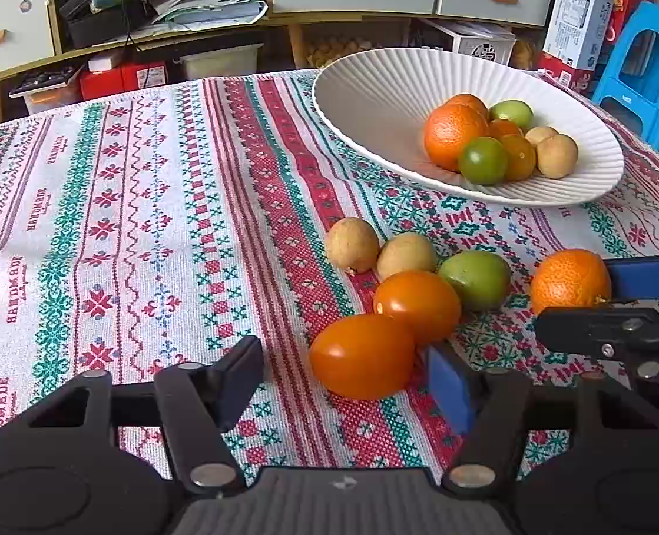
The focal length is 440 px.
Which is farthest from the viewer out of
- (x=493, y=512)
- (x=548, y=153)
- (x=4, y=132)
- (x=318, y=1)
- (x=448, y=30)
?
(x=448, y=30)

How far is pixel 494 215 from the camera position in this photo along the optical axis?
0.24m

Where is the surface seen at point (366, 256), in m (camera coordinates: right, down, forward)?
(0.016, -0.005, 0.197)

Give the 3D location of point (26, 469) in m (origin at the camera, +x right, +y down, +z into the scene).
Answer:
(-0.050, 0.034, 0.053)

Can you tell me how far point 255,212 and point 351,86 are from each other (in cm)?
12.8

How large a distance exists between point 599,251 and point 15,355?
31.5cm

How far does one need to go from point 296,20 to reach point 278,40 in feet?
0.51

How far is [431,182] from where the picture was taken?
7.70 inches

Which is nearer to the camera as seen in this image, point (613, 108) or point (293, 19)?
point (293, 19)

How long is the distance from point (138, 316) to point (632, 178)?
0.36 m

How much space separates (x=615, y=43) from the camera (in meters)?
1.09

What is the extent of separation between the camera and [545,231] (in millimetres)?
237

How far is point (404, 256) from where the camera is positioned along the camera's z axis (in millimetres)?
194

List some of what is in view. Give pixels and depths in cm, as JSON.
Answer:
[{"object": "mandarin orange", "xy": [569, 283], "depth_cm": 15.5}, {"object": "green fruit", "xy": [474, 278], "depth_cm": 18.4}, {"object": "white ribbed plate", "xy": [357, 80], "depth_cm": 29.6}]

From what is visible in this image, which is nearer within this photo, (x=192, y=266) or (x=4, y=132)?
(x=192, y=266)

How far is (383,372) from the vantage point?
15.0cm

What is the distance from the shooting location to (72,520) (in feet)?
0.15

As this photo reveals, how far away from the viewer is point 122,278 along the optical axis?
0.613 feet
